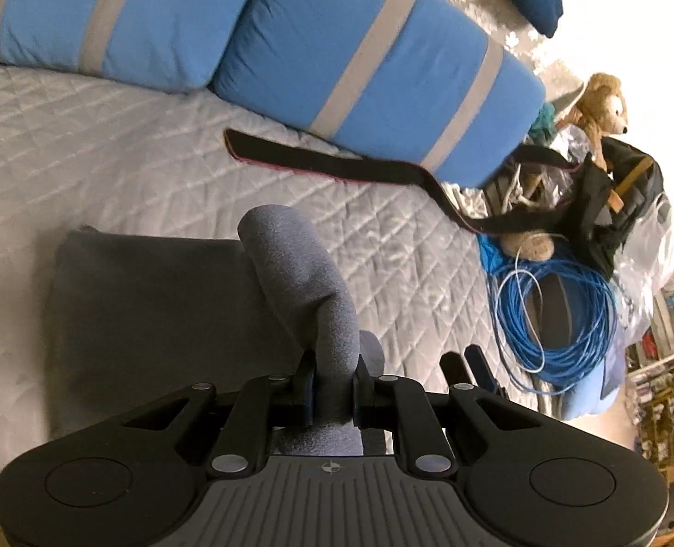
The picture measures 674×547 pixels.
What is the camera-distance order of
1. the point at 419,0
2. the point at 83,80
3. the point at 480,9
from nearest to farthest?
the point at 83,80 < the point at 419,0 < the point at 480,9

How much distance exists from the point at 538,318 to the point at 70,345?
0.835 meters

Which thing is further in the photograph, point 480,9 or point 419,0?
point 480,9

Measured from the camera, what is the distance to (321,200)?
20.27 inches

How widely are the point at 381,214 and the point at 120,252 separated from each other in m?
0.405

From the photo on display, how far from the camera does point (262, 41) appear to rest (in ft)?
1.347

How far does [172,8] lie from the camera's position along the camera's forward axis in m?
0.324

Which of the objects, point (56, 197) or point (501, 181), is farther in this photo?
point (501, 181)

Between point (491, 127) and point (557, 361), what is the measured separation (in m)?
0.494

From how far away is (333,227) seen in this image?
0.504m

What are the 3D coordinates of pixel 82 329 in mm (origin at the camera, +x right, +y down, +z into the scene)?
(-221, 48, 237)

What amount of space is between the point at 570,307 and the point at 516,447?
76.2 cm

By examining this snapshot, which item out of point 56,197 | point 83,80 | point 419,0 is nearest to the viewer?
point 56,197

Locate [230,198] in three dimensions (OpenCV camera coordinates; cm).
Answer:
(-13.7, -9.8, 42.4)

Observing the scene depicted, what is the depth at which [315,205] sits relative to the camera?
1.653ft

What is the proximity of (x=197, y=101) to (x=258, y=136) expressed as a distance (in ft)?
0.375

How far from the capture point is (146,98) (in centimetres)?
40.1

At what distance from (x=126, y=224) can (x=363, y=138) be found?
0.410 metres

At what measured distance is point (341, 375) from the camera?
0.113 metres

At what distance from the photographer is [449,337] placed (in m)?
0.521

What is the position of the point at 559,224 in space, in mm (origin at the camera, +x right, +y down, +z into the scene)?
(508, -115, 662)

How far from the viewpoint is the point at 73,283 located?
249mm
